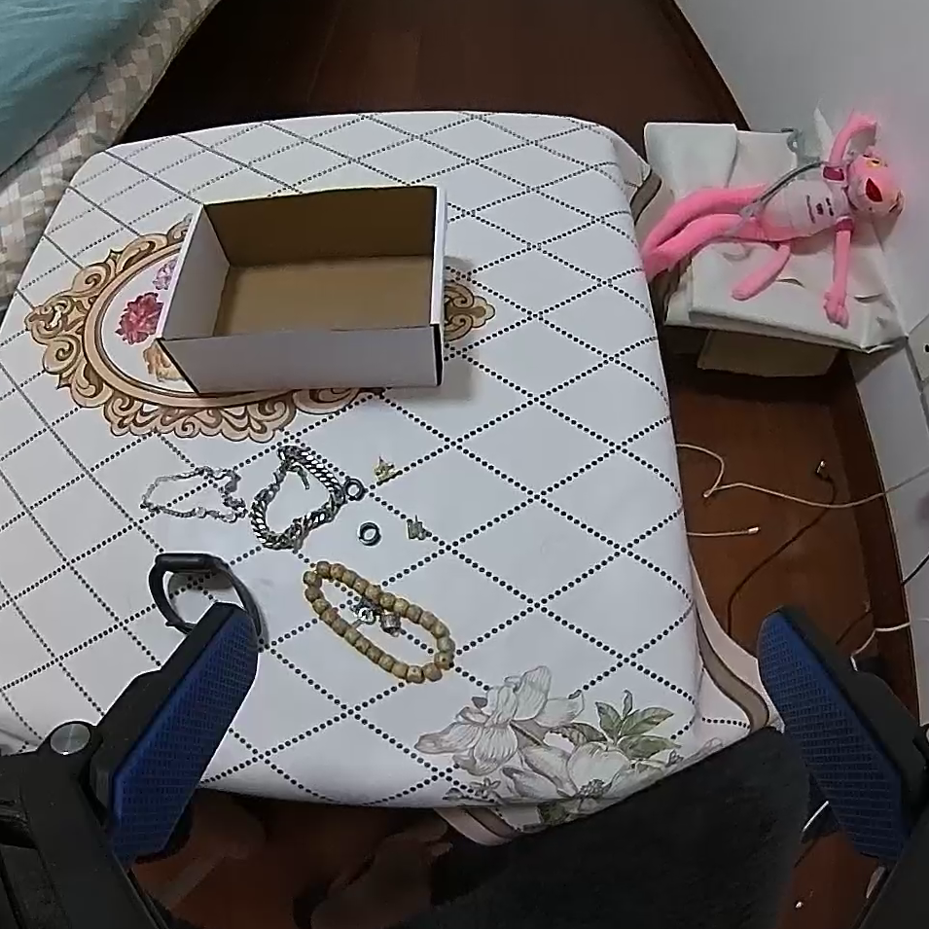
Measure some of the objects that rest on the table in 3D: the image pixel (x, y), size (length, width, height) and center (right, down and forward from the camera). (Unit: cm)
1. white cardboard box: [341, 288]; [18.7, 13.8, 6.7]; [-10.9, -11.9, 39.0] cm

